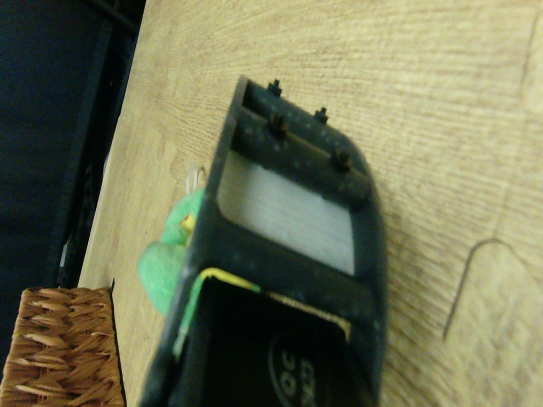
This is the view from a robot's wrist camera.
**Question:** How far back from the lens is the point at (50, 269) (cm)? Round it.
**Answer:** From the lens, the point at (50, 269) is about 58 centimetres away.

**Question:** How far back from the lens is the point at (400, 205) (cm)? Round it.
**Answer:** From the lens, the point at (400, 205) is about 8 centimetres away.

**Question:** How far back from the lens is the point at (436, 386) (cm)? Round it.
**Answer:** From the lens, the point at (436, 386) is about 7 centimetres away.

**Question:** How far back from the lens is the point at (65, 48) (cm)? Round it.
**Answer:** From the lens, the point at (65, 48) is about 48 centimetres away.

